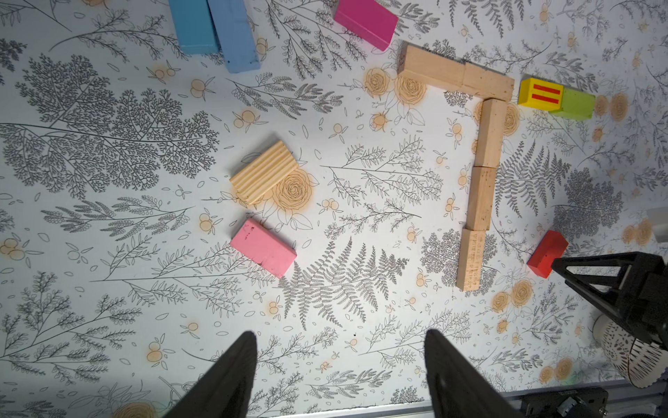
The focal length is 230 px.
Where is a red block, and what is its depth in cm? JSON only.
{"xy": [553, 246], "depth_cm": 34.1}
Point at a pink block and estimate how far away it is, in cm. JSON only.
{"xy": [256, 242], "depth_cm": 22.9}
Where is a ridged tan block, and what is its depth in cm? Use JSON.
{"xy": [275, 164], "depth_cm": 22.5}
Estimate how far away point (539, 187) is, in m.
0.333
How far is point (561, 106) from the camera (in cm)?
30.7
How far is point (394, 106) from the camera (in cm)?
26.3
